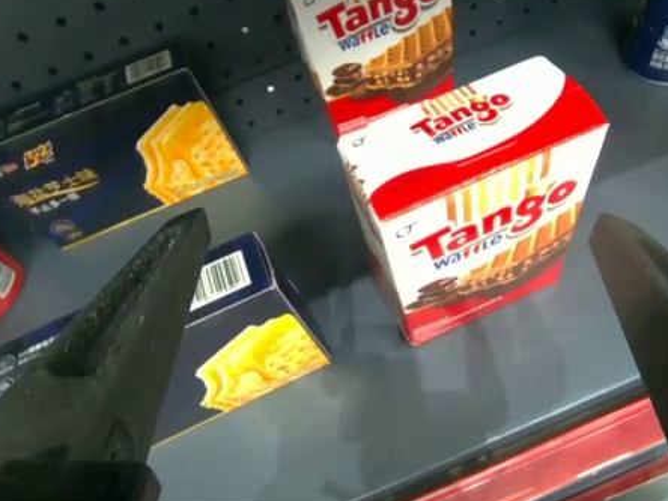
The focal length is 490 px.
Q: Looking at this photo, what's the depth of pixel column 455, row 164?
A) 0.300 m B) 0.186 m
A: B) 0.186 m
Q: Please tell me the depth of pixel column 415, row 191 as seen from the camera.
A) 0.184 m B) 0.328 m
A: A) 0.184 m
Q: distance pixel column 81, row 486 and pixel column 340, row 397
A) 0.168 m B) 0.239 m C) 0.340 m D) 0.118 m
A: B) 0.239 m
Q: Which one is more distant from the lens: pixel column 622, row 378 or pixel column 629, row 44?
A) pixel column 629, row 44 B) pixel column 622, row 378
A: A) pixel column 629, row 44
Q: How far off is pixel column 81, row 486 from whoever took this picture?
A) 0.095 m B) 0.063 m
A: B) 0.063 m
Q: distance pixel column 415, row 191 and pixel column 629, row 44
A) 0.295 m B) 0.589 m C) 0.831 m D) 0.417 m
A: A) 0.295 m
